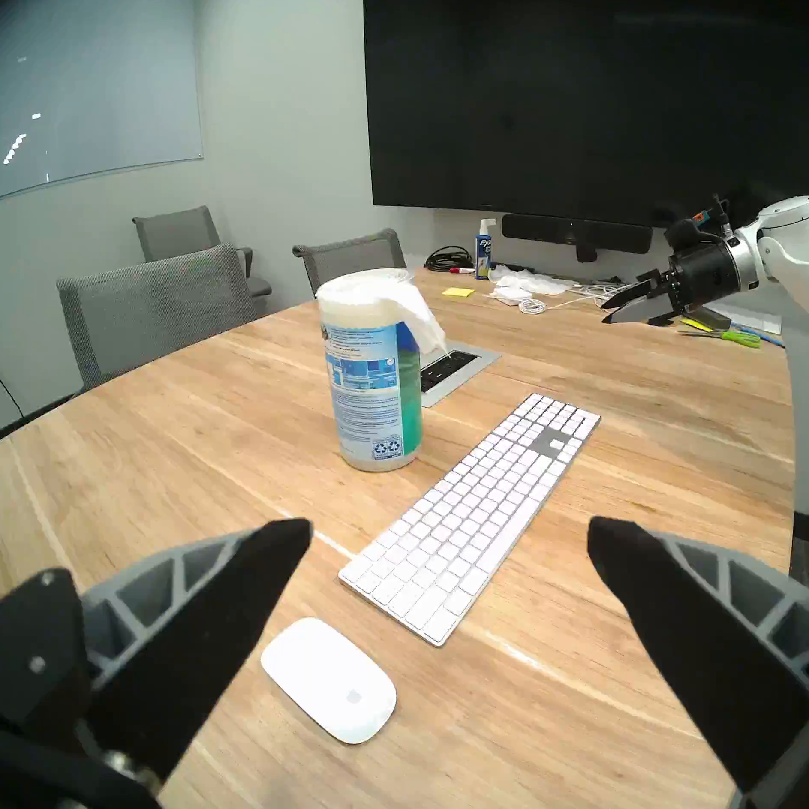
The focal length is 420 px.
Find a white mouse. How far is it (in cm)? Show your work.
Position in the image: (320, 669)
Endpoints: (303, 710), (359, 649)
Size in pixels = √((359 - 303)² + (710 - 649)²) = 83 px
Real size ≈ 5.7 cm
Distance from the camera = focal length · real size / size in pixels = 420 · 5.7 / 83 = 28.8 cm
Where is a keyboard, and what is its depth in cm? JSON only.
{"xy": [434, 560], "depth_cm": 38.4}
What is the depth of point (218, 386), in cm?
69.9
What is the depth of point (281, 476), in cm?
49.6
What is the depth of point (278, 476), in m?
0.496
